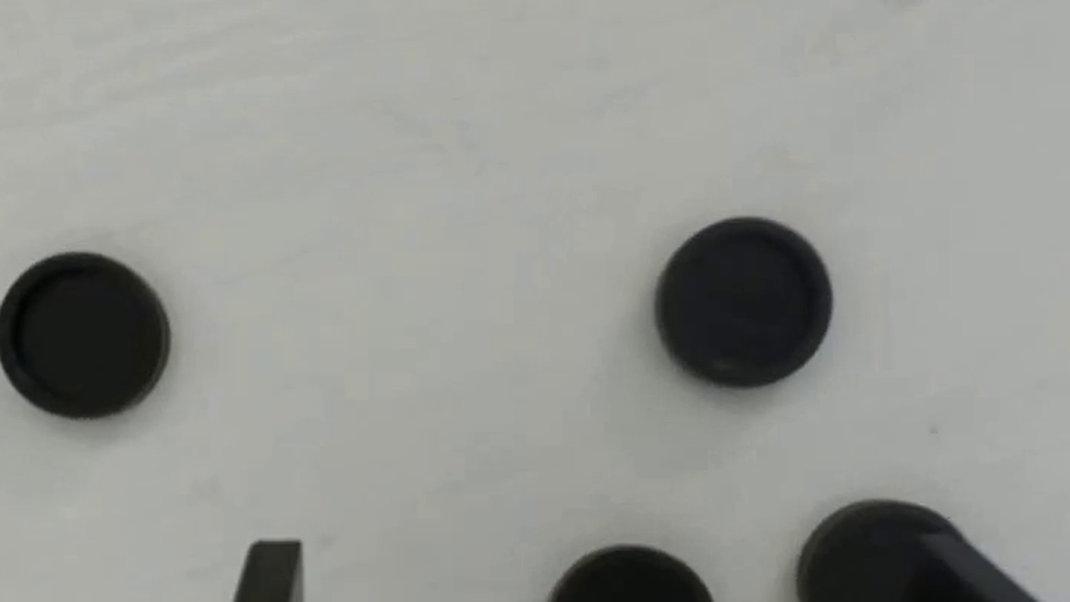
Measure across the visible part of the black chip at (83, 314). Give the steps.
True size ≈ 3.1 cm
Edge pixels: (83, 252), (83, 417)
Size in pixels = 417 − 252 = 165 px
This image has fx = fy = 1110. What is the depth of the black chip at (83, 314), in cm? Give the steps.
Depth = focal length × true size ÷ size in pixels = 1110 × 3.1 ÷ 165 = 20.9 cm
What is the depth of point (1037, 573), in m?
0.208
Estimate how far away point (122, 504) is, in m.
0.215
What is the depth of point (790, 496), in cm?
20.9
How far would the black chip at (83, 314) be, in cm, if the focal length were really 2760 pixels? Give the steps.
Depth = focal length × true size ÷ size in pixels = 2760 × 3.1 ÷ 165 = 51.9 cm
